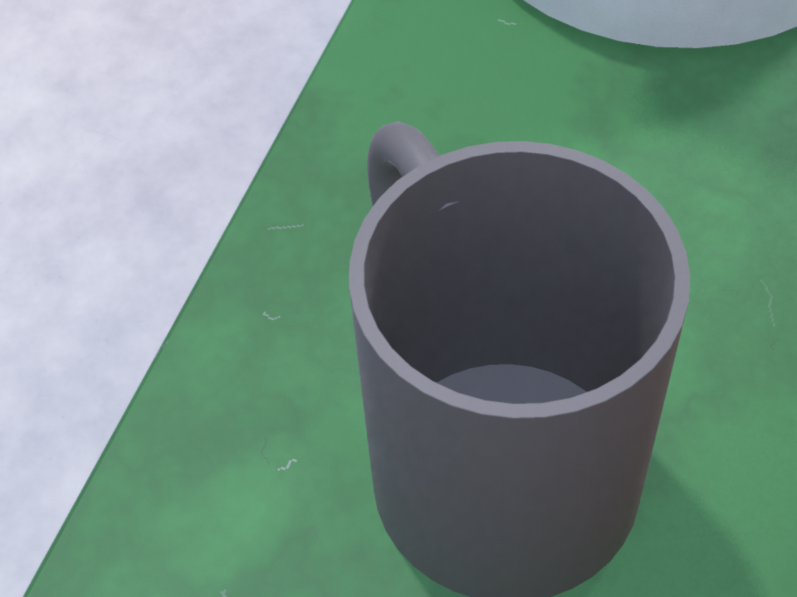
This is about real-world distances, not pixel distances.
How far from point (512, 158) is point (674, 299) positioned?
0.162 ft

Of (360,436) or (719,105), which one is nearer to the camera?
(360,436)

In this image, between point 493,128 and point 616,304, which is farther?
point 493,128

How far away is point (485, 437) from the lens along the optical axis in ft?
0.86

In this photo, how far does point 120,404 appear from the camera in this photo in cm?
137.1

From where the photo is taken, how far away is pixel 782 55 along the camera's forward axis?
1.399ft

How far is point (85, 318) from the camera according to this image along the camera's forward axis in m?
1.43

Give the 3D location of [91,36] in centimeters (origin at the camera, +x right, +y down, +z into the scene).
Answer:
(-37.8, -32.3, 167.1)

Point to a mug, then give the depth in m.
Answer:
(511,324), 0.345 m

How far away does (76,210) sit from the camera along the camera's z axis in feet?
4.98

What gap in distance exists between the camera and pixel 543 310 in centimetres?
33.7

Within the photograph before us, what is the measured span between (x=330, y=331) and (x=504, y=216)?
8.3 centimetres

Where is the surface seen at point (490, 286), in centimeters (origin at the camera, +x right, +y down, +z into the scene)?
(2.2, -0.3, 33.1)

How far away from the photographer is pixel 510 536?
296 millimetres

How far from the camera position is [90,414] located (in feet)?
4.48

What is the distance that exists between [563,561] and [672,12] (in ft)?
0.60

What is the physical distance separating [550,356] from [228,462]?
0.09 meters

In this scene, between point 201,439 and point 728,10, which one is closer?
point 201,439
